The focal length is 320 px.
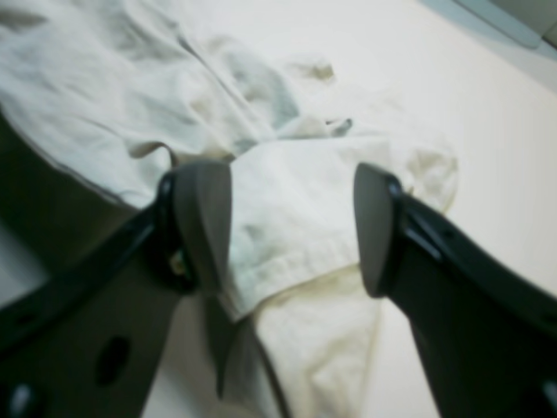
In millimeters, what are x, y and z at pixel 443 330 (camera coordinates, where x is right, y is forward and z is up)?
(38, 71, -28)

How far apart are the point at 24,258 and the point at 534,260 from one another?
15.06 inches

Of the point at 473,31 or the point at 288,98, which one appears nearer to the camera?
the point at 288,98

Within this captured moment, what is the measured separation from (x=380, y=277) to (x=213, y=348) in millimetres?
135

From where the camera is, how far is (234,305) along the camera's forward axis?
0.146 meters

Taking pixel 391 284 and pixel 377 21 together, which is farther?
pixel 377 21

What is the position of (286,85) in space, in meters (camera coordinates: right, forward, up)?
(0.007, 0.257, 0.100)

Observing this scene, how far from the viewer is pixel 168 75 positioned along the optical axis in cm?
22.6

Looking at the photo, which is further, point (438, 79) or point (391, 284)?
point (438, 79)

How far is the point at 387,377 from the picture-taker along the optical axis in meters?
0.200

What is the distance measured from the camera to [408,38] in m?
0.377

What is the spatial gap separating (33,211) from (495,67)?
50.7 cm

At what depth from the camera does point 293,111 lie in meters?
0.250

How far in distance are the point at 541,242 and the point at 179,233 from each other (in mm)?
339

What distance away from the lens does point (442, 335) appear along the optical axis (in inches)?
2.79

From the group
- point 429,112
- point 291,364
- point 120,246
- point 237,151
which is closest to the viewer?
point 120,246

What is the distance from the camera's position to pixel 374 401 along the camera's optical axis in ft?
0.631

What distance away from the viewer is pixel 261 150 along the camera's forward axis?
0.205 metres

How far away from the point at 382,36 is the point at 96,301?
40.3 centimetres

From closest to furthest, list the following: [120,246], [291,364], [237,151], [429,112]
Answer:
[120,246] → [291,364] → [237,151] → [429,112]

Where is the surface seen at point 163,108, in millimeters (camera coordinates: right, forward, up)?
(-76, 214, 67)

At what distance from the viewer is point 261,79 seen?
26.0 cm

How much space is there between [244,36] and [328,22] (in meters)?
0.108
